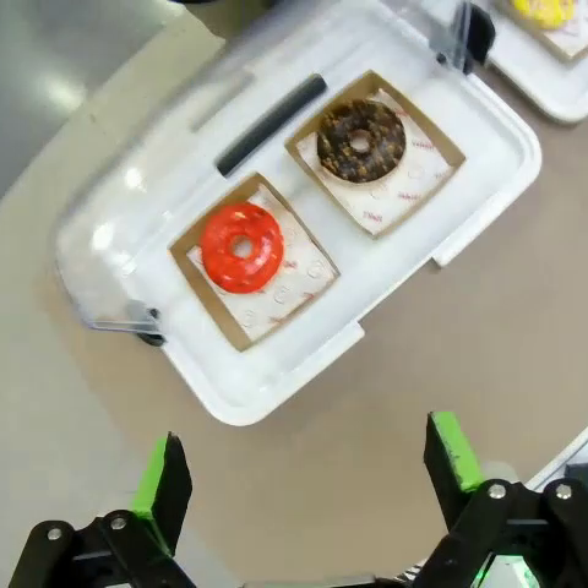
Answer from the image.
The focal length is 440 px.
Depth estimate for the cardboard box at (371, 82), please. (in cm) 43.3 centimeters
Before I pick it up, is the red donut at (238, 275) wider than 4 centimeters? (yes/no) Yes
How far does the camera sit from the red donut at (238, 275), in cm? 45.0 centimeters
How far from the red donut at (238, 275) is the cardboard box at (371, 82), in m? 0.255 meters
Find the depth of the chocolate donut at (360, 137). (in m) 0.427 meters
